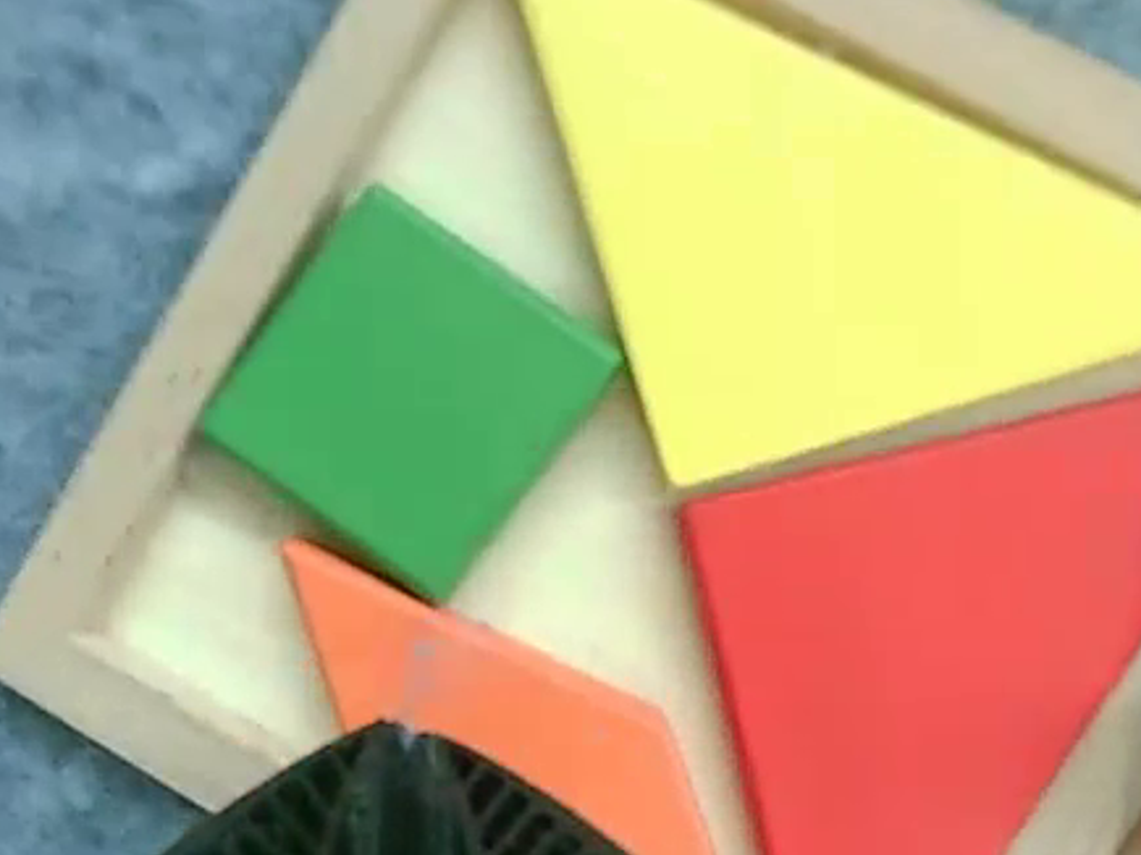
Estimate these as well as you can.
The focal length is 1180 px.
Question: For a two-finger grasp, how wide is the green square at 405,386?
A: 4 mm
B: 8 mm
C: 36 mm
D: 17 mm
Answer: C: 36 mm

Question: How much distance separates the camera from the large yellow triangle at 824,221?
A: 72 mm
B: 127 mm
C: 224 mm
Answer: B: 127 mm

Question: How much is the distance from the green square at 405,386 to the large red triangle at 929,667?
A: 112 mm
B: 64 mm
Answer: B: 64 mm

